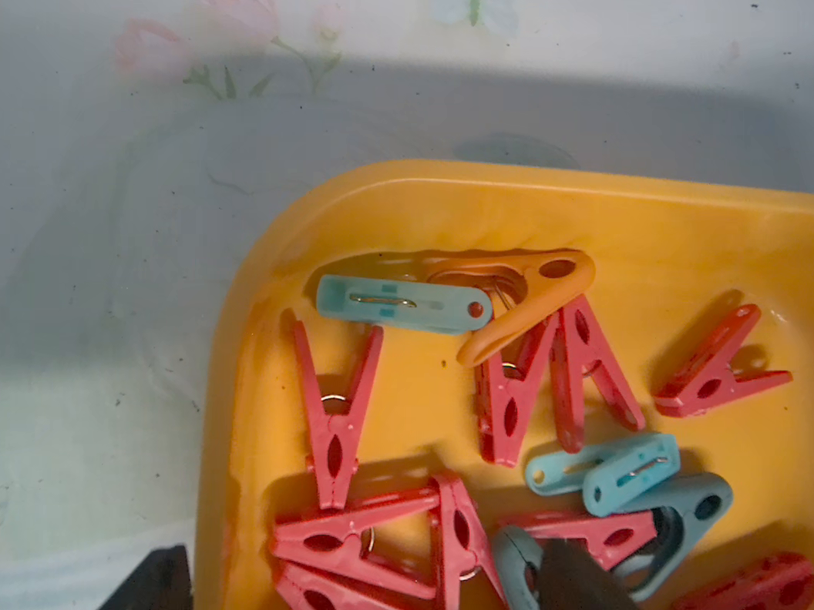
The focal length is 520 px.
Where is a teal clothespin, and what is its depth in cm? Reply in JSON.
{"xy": [418, 306], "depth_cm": 16.8}
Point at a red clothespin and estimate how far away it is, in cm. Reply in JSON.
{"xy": [706, 383], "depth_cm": 19.9}
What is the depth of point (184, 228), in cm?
17.8
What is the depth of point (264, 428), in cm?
17.0
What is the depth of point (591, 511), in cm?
18.2
